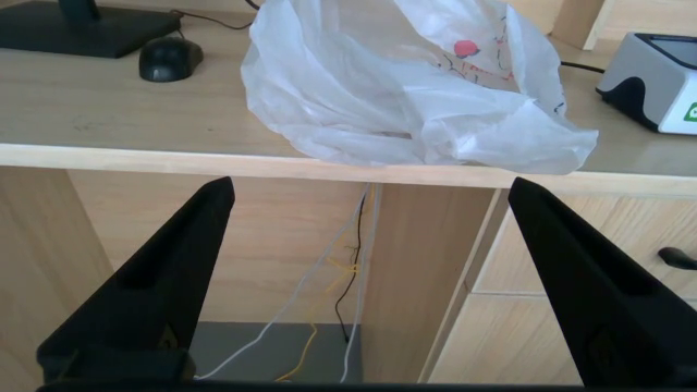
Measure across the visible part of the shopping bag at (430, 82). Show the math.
Actual span ≈ 27.1 cm
Opposite edges: (242, 73), (562, 89)
Span in pixels = √((562 - 242)² + (89 - 73)²) = 320 px
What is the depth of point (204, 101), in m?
0.330
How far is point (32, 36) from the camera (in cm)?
41.2
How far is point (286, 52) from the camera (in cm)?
25.8
